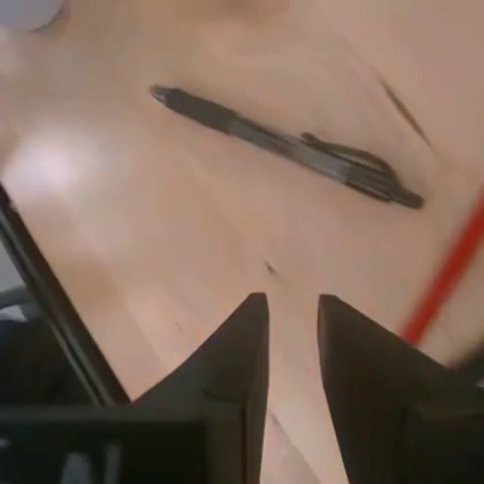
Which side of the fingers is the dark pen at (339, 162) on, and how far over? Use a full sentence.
The off-center distance of the dark pen at (339, 162) from the gripper centerline is 2.1 cm to the right.
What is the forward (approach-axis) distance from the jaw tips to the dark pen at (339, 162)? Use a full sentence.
Measured along the approach axis, the fingertips are short of the dark pen at (339, 162) by 7.5 cm.
